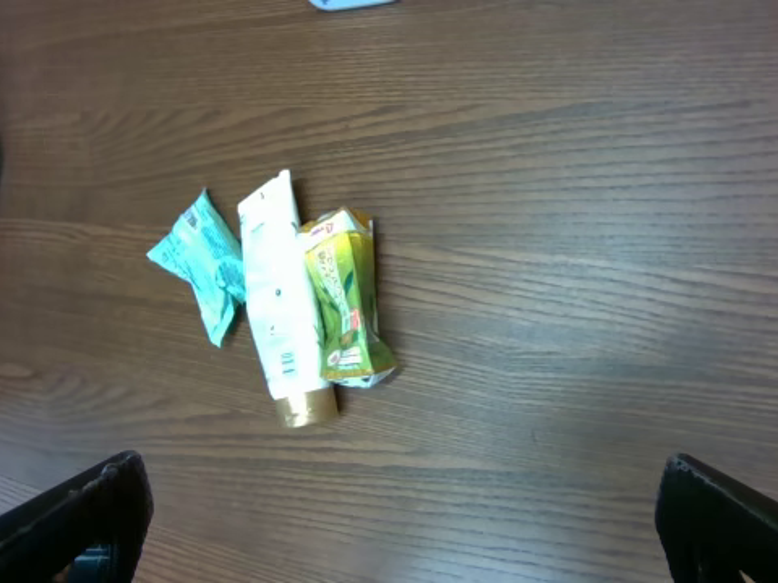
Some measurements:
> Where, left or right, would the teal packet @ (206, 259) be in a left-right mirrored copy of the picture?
right
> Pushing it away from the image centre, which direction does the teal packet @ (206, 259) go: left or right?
left
